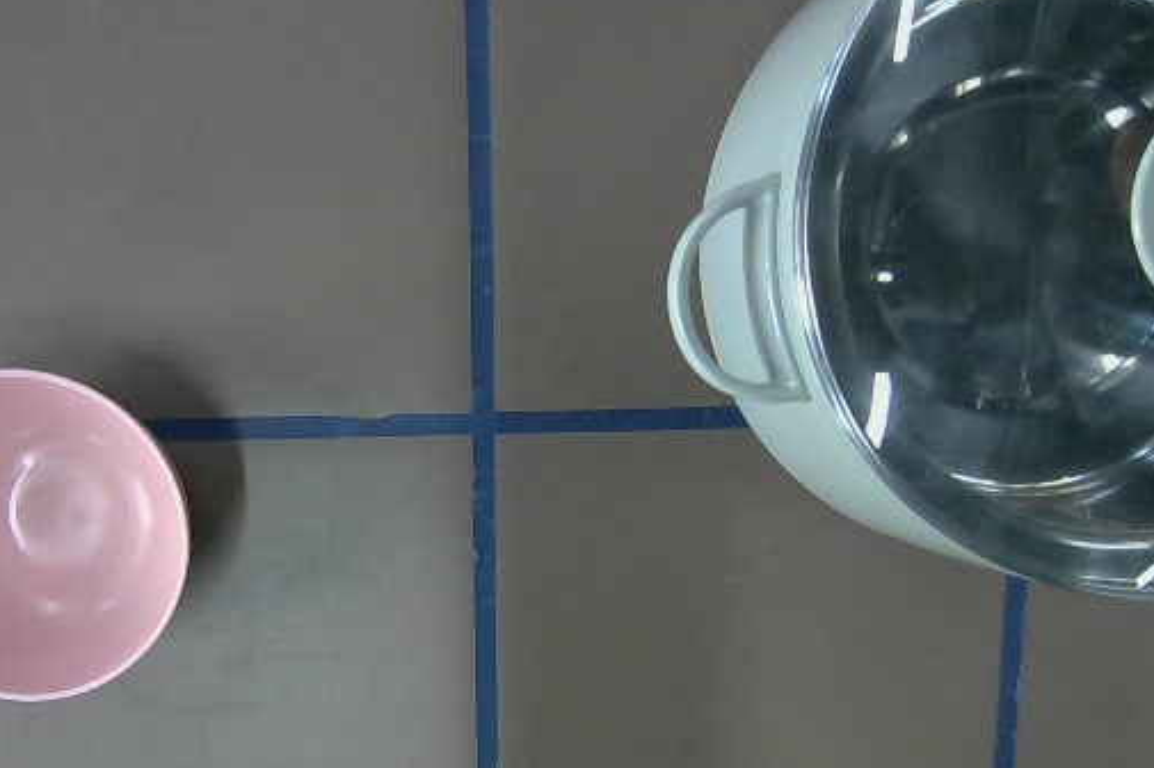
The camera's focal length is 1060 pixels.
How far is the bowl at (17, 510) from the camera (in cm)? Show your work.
Real size ≈ 13.3 cm
Edge pixels: (21, 371), (21, 698)
Size in pixels = 698 − 371 = 327 px
Depth = focal length × real size / size in pixels = 1060 × 13.3 / 327 = 43.1 cm
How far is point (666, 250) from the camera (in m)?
0.455
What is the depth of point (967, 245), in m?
0.410
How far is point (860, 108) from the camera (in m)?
0.334
